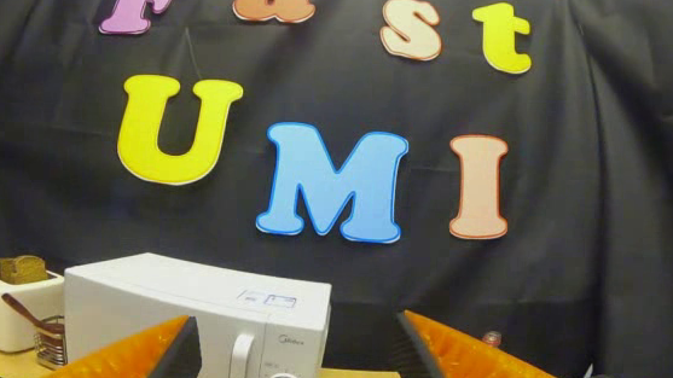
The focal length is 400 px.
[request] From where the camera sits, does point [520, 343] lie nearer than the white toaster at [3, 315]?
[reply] no
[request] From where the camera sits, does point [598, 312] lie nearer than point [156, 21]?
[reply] yes
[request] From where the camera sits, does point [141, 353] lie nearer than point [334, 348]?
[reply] yes
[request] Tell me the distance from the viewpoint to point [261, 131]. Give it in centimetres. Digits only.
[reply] 91.5
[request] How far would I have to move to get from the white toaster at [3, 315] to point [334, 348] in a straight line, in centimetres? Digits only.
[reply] 72.1
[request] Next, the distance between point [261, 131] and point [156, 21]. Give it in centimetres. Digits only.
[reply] 52.8
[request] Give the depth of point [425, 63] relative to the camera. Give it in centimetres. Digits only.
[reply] 96.6
